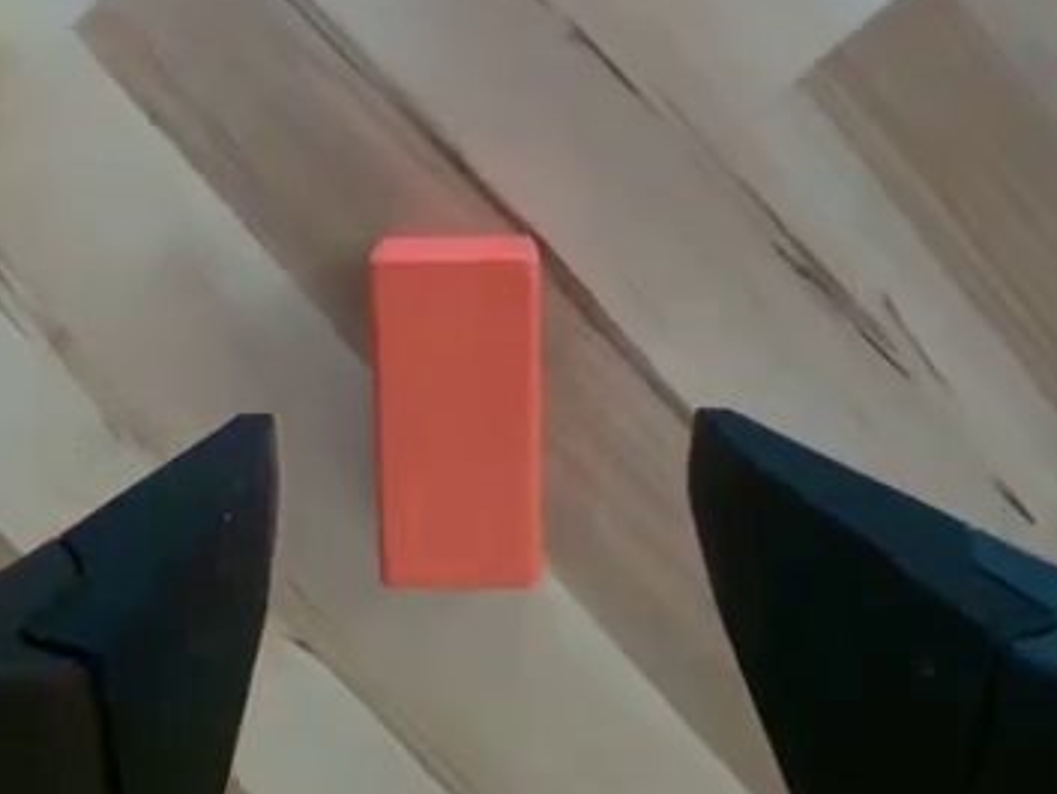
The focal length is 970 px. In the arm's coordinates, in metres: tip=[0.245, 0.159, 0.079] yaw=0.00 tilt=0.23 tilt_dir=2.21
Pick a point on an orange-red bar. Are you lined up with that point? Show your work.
Orange-red bar: pixel (459, 408)
Going straight down, the gripper lands at: (511, 333)
Gap right in the image ≈ -0.009 m
Gap up in the image ≈ -0.014 m
Image right, in the arm's axes = (cos(yaw), sin(yaw)) = (cos(0.00), sin(0.00)) = (1.000, 0.000)
Image up, in the arm's axes = (-sin(yaw), cos(yaw)) = (0.000, 1.000)
Move = gap right × image right + gap up × image up = -0.009 × (1.000, 0.000) + (-0.014) × (0.000, 1.000) = (-0.009, -0.014) m
Goal = tip + move = (0.245, 0.159) + (-0.009, -0.014) = (0.236, 0.145) m
Length of the move = √((-0.009)² + (-0.014)²) = 0.017 m
Lined up (within 0.02 m)? 0.017 < 0.02, so yes
